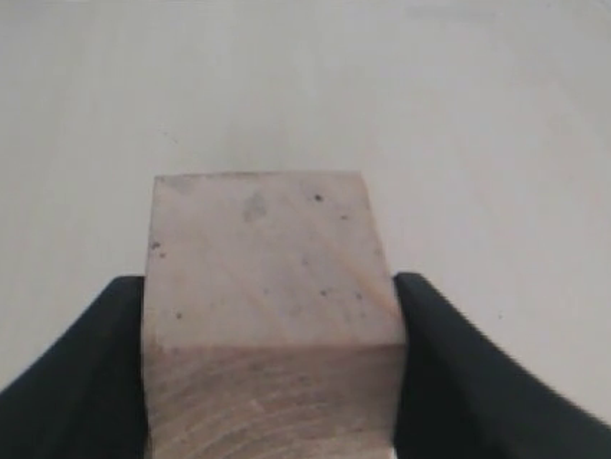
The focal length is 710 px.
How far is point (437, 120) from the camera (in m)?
0.561
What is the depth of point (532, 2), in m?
0.735
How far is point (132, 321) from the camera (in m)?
0.098
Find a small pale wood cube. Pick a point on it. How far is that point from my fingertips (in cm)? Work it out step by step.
Where the fingertips would meet: pixel (268, 329), depth ~ 12.0 cm
Small pale wood cube: pixel (276, 334), depth ~ 9.4 cm
Forward = object depth - fingertip depth = 9.4 - 12.0 = -2.6 cm
Right of the fingertips ~ 0.1 cm
Down from the fingertips ~ -0.7 cm
Straight-line distance = sqrt(forward**2 + right**2 + down**2) = sqrt((-2.6)**2 + 0.1**2 + (-0.7)**2) = 2.7 cm
